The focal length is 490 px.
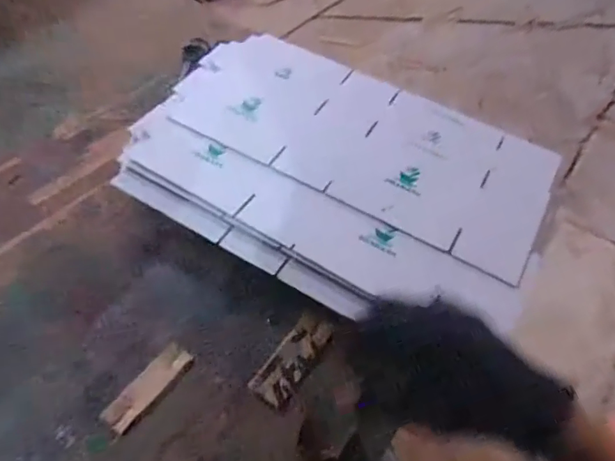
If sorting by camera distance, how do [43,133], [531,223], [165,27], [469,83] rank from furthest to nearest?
[469,83]
[165,27]
[43,133]
[531,223]

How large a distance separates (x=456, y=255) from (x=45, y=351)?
41.8cm

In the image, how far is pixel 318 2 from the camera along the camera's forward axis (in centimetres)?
204.6

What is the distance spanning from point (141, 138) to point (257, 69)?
18.1 cm

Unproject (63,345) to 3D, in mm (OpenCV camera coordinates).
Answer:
(-240, 114, 498)

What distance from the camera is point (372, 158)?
0.58 meters

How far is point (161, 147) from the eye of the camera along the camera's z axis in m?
0.58

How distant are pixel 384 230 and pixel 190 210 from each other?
0.686 feet

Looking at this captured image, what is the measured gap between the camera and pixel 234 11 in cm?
194.2

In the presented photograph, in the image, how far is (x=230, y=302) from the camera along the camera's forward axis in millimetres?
533

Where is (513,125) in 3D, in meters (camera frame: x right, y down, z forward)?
(0.798, -0.407, 1.872)

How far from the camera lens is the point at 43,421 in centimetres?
44.6

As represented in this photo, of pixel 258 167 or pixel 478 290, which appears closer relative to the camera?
pixel 478 290

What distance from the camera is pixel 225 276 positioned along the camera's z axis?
0.55 m

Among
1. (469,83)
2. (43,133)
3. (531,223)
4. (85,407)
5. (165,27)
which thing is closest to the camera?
(85,407)

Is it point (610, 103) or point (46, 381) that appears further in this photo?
point (610, 103)

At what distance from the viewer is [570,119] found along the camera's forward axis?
1.89 m

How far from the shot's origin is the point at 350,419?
457mm

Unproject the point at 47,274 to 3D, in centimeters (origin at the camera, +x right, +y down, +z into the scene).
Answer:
(-27.9, 4.8, 54.5)

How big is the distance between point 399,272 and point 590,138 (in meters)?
1.40

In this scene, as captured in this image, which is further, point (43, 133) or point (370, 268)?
point (43, 133)

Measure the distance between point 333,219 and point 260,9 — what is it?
1.72 meters

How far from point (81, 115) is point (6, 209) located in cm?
18.2
